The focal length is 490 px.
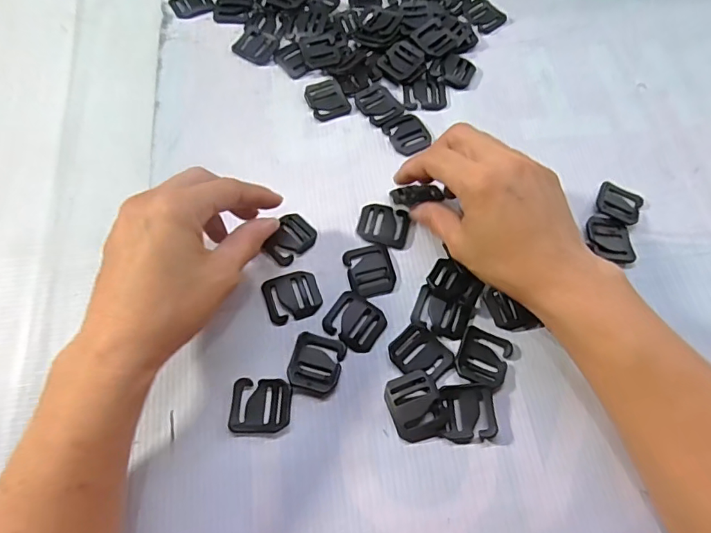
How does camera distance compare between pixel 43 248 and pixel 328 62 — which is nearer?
pixel 43 248

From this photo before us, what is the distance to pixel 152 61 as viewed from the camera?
0.409 meters

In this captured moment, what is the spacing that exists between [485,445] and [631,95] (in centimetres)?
31.6

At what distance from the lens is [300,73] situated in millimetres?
405

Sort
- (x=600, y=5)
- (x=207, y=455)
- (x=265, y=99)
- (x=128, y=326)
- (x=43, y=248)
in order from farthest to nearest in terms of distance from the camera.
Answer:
1. (x=600, y=5)
2. (x=265, y=99)
3. (x=43, y=248)
4. (x=207, y=455)
5. (x=128, y=326)

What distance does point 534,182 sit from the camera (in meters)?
0.275

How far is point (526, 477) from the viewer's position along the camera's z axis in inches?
10.72

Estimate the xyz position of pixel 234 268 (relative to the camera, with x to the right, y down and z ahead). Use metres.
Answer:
(-0.065, 0.001, 0.265)

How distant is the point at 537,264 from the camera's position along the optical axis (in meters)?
0.264

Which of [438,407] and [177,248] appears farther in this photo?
[438,407]

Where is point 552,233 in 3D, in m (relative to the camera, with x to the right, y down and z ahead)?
(0.108, -0.018, 0.268)

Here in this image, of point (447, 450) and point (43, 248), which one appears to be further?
point (43, 248)

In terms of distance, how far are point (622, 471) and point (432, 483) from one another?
0.108 metres

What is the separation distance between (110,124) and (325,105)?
0.167 m

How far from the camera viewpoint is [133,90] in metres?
0.394

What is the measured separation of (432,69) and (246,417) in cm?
30.6

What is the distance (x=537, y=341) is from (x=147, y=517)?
0.801ft

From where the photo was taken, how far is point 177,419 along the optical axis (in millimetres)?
281

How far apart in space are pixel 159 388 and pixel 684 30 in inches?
20.66

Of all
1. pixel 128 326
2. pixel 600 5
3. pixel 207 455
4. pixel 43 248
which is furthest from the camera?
pixel 600 5

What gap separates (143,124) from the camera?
0.379 m

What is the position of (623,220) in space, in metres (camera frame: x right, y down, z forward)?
(0.188, -0.032, 0.343)

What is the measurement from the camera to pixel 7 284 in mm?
318
